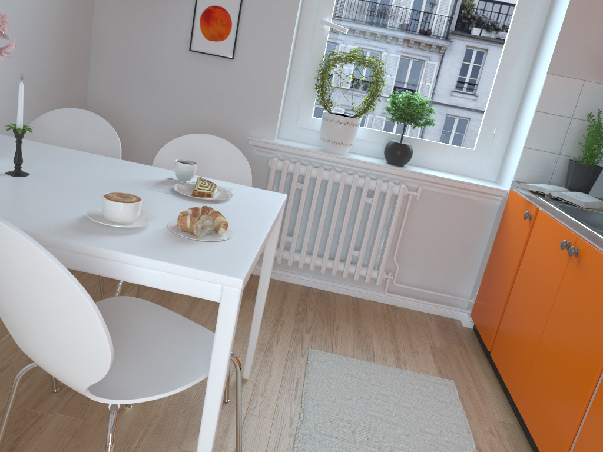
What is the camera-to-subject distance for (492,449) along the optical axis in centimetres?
195

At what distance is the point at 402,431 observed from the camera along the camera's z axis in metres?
1.95

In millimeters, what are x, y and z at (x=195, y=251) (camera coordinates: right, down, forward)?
(-209, 73, 1205)

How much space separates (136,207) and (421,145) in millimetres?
2090

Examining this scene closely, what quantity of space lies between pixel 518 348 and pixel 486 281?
2.04 feet

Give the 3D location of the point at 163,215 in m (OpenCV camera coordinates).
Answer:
(-0.33, -0.01, 1.41)

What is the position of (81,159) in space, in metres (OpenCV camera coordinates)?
(-0.71, -0.21, 1.83)

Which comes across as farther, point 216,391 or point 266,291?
point 266,291

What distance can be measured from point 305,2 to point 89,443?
2.38 m

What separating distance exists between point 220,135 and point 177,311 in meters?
1.02

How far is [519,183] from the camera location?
2.47 meters

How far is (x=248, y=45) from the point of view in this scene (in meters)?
2.79

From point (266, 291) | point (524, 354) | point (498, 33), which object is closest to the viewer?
point (266, 291)

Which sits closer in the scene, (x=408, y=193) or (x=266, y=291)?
(x=266, y=291)

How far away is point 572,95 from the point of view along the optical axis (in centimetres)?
259

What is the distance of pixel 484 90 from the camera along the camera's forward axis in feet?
9.42

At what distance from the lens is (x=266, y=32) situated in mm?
2761

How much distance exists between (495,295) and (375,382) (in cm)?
84

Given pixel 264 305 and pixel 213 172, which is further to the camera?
pixel 213 172

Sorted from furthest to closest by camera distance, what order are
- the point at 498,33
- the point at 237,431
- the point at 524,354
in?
the point at 498,33, the point at 524,354, the point at 237,431

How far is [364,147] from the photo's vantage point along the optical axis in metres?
3.04

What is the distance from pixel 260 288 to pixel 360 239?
116cm

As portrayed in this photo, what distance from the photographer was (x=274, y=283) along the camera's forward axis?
3.04m
